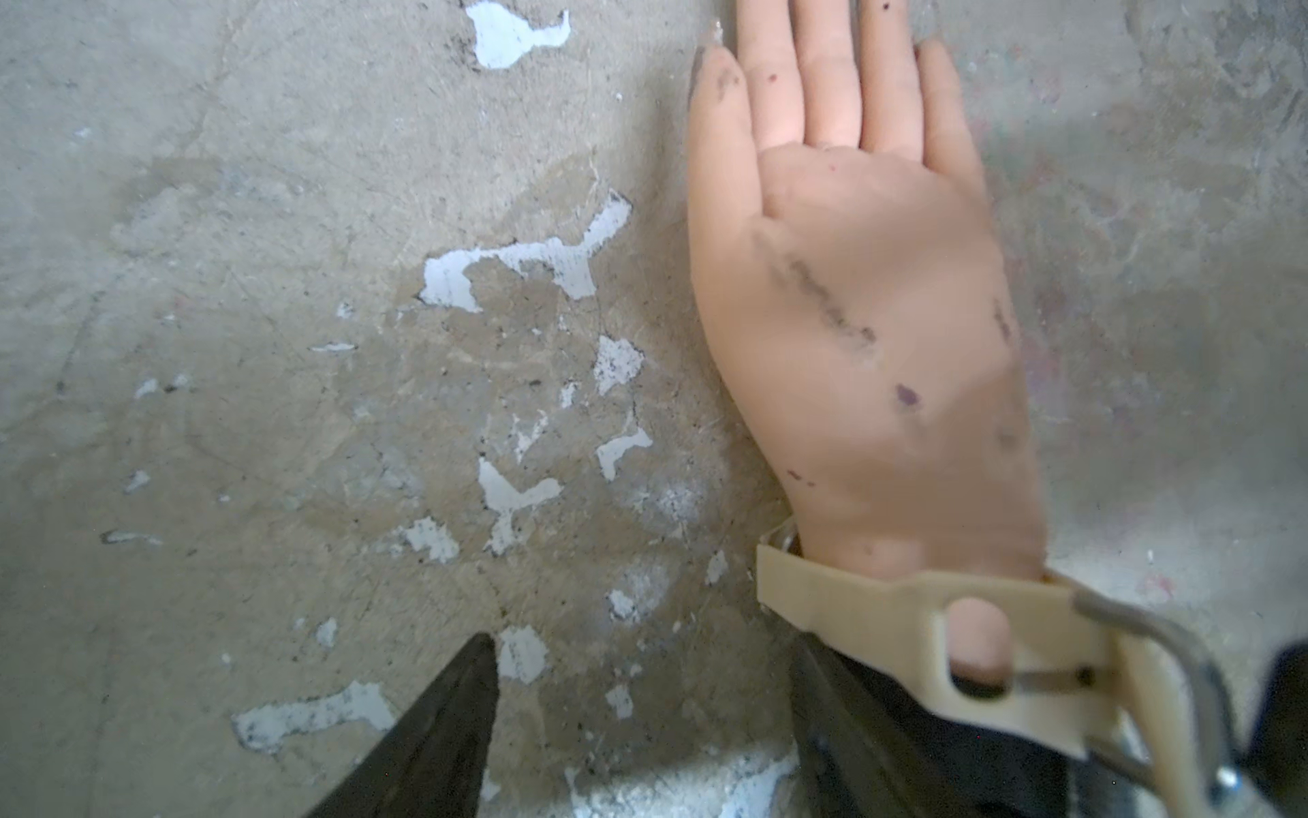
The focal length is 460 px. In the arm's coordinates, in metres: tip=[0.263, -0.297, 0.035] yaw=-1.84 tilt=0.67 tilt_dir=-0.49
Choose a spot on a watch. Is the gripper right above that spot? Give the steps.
Watch: pixel (849, 601)
Where the gripper would land: (633, 627)
Gap right in the image ≈ 0.035 m
Gap up in the image ≈ 0.014 m
Image right, in the arm's axes = (cos(yaw), sin(yaw)) = (cos(-1.84), sin(-1.84)) = (-0.266, -0.964)
Image up, in the arm's axes = (-sin(yaw), cos(yaw)) = (0.964, -0.266)
Move = gap right · image right + gap up · image up = 0.035 · (-0.266, -0.964) + 0.014 · (0.964, -0.266) = (0.004, -0.037) m
New position = tip + move = (0.263, -0.297) + (0.004, -0.037) = (0.267, -0.334) m
Length of the move = √(0.004² + (-0.037)²) = 0.037 m
Lined up (within 0.02 m)? 0.037 ≥ 0.02, so no
